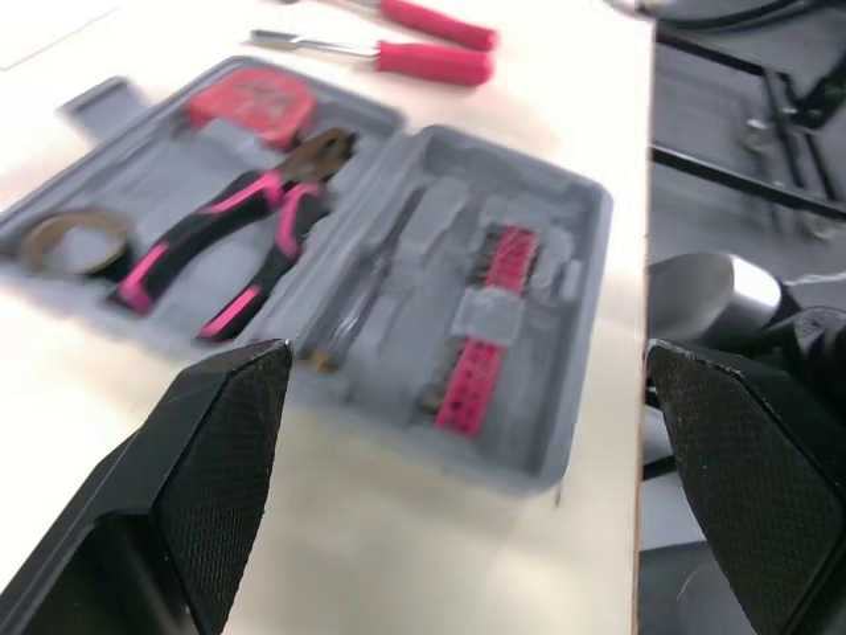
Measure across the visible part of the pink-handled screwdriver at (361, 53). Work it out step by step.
True span: about 17.4 cm
Edge pixels: (252, 40), (492, 70)
Apparent span = sqrt((492 - 252)^2 + (70 - 40)^2) = 242 px
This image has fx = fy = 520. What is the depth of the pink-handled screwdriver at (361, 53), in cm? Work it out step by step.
Depth = focal length * true span / apparent span = 520 * 17.4 / 242 = 37.4 cm
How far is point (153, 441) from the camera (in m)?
0.062
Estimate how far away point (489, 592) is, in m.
0.169
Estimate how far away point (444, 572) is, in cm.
17.0
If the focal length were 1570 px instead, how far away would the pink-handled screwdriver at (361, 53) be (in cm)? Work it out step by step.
Depth = focal length * true span / apparent span = 1570 * 17.4 / 242 = 112.9 cm
